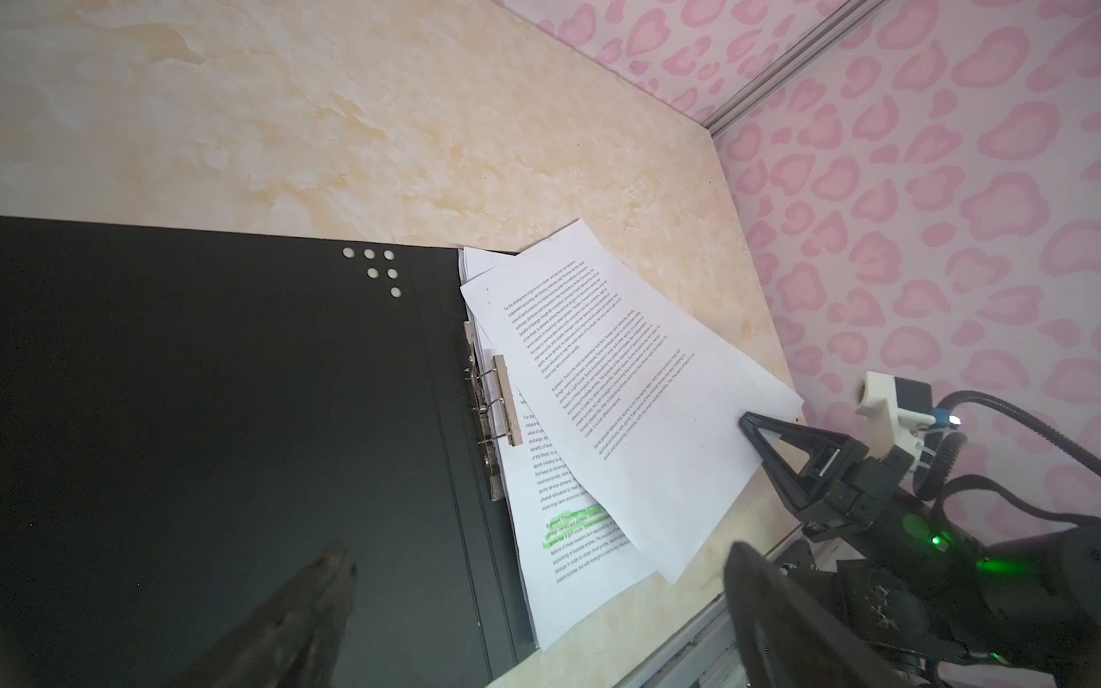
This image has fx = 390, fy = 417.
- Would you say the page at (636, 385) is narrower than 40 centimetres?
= yes
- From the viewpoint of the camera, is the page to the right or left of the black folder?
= right
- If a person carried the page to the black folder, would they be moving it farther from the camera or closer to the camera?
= closer
